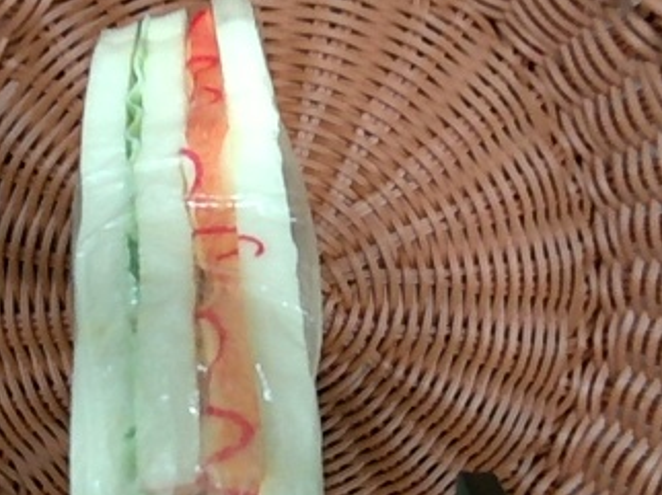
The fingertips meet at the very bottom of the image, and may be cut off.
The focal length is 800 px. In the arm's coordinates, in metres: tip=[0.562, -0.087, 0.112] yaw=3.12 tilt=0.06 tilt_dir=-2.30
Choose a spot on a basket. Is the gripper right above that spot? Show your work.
Basket: pixel (523, 109)
Going straight down, the gripper lands at: (225, 483)
Error right in the image ≈ 0.093 m
Error up in the image ≈ 0.078 m
Image right, in the arm's axes = (cos(yaw), sin(yaw)) = (cos(3.12), sin(3.12)) = (-1.000, 0.022)
Image up, in the arm's axes = (-sin(yaw), cos(yaw)) = (-0.022, -1.000)
Move = error right × image right + error up × image up = 0.093 × (-1.000, 0.022) + 0.078 × (-0.022, -1.000) = (-0.095, -0.076) m
New position = tip + move = (0.562, -0.087) + (-0.095, -0.076) = (0.467, -0.163) m
Length of the move = √((-0.095)² + (-0.076)²) = 0.122 m
Lined up (within 0.02 m)? 0.122 ≥ 0.02, so no
